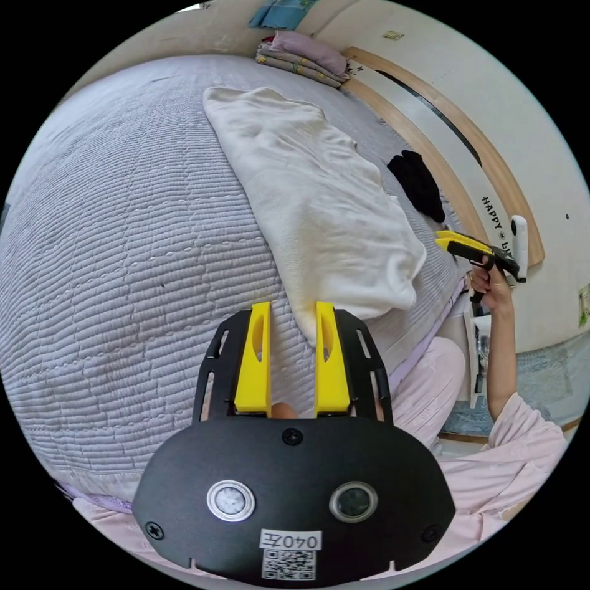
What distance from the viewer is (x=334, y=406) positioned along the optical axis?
59 millimetres

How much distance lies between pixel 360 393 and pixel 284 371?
110 millimetres

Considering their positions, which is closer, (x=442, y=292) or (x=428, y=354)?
(x=428, y=354)

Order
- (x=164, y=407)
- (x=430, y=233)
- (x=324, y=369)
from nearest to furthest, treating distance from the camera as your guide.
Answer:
(x=324, y=369) < (x=164, y=407) < (x=430, y=233)

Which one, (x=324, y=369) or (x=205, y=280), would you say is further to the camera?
(x=205, y=280)

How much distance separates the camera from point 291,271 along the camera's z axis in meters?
0.168

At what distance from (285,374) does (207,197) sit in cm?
21.0

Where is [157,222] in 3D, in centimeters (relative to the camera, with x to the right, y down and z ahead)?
(-14.0, -7.5, 13.7)

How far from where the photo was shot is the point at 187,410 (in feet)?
0.355

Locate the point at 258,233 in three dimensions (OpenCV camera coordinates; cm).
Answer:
(-4.0, -6.6, 18.1)

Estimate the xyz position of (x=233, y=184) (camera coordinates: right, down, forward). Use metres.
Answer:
(-0.078, -0.140, 0.189)

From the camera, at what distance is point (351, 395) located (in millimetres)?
63

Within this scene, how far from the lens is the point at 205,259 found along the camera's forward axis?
15.1 centimetres

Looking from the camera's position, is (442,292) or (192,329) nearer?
(192,329)

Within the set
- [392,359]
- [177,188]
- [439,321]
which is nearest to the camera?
[177,188]

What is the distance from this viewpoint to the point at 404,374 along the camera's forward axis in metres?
0.254

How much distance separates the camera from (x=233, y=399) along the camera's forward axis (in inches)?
2.42

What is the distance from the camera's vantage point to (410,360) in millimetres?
268

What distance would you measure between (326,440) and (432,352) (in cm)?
39.1

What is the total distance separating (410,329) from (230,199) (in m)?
0.351

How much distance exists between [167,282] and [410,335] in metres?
0.367

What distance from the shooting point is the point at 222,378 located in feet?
0.225

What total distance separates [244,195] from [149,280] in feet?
0.474
